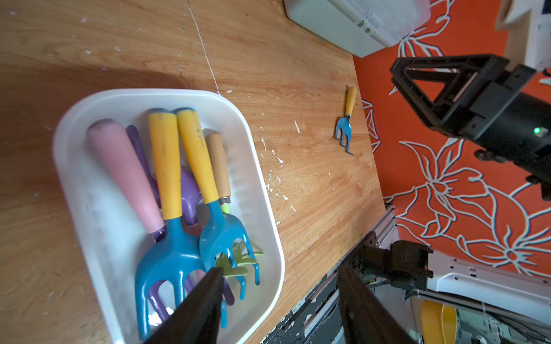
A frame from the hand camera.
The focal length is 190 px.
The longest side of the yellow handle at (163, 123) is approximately 99 mm.
